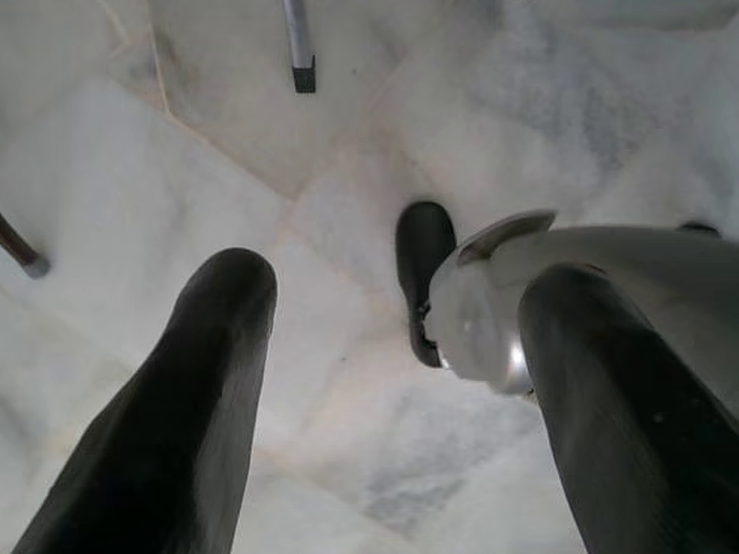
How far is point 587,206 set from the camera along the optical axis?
601 millimetres

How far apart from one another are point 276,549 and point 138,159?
511mm

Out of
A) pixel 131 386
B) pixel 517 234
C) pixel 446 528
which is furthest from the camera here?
pixel 446 528

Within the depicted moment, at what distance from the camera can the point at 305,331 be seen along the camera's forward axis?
61.5cm

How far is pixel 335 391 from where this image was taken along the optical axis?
628 millimetres

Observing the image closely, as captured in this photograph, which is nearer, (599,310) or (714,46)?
(599,310)

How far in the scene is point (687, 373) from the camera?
7.1 centimetres

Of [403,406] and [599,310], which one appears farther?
[403,406]

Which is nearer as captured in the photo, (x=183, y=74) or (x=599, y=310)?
(x=599, y=310)

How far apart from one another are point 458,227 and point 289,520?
423mm

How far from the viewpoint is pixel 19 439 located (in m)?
0.643

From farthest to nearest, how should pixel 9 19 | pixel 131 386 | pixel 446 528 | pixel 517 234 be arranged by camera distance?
1. pixel 446 528
2. pixel 9 19
3. pixel 517 234
4. pixel 131 386

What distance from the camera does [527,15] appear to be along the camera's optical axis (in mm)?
560

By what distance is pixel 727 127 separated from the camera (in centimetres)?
58.6

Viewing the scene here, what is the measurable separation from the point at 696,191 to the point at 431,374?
366mm

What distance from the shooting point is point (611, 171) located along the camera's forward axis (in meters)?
0.593

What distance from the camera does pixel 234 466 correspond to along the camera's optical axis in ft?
0.255

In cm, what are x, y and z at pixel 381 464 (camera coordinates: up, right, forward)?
(-23.1, 1.5, 65.1)

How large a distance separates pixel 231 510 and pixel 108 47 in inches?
24.12

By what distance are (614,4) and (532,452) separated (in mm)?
515

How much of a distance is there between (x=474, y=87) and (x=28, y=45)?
482mm

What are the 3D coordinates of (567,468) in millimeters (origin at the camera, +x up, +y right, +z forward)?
(-32, 33, 88)

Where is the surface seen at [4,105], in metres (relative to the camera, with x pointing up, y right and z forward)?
(0.188, -0.399, 0.566)
